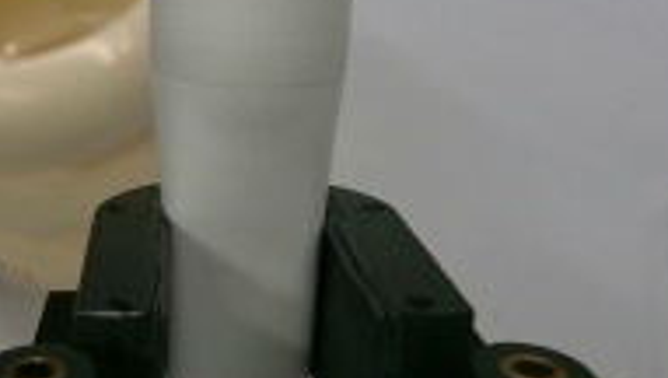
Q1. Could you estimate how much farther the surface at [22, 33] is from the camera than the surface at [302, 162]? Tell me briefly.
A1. Approximately 5.9 inches.

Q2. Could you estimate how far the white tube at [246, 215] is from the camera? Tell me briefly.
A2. Roughly 3.4 inches.

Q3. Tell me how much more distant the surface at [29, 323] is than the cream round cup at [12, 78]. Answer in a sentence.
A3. The gap is 2.8 inches.

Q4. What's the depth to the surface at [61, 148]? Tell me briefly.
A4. Somewhere near 6.8 inches.

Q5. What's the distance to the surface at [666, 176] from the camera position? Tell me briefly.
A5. Somewhere near 10.8 inches.

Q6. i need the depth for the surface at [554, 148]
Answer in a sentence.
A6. It's 11.0 inches away.

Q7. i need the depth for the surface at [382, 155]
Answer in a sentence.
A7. It's roughly 10.9 inches from the lens.

